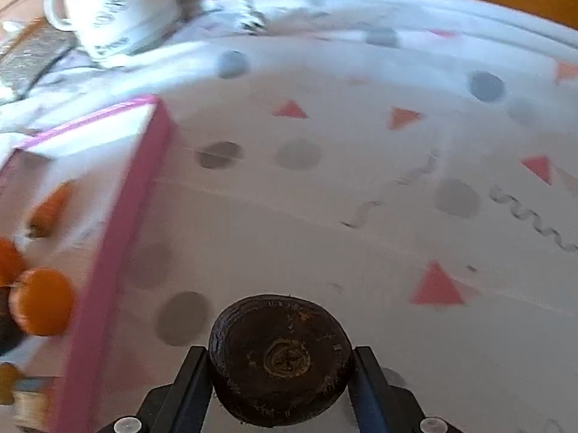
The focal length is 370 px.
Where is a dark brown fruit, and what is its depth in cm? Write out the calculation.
Location: (282, 362)
Edges: (212, 369), (351, 348)
Size in pixels = √((351 − 212)² + (369 − 348)²) = 141 px
Physical size ≈ 4.3 cm
Depth = focal length × physical size ÷ size in pixels = 370 × 4.3 ÷ 141 = 11.3 cm
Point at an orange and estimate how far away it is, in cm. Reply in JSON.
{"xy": [40, 299], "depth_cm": 17.5}
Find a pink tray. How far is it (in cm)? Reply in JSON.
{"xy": [111, 149], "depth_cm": 28.7}
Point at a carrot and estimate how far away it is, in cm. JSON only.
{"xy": [44, 218], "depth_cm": 23.7}
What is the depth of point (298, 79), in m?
0.28
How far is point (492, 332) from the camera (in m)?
0.15
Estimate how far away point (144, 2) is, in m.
0.37
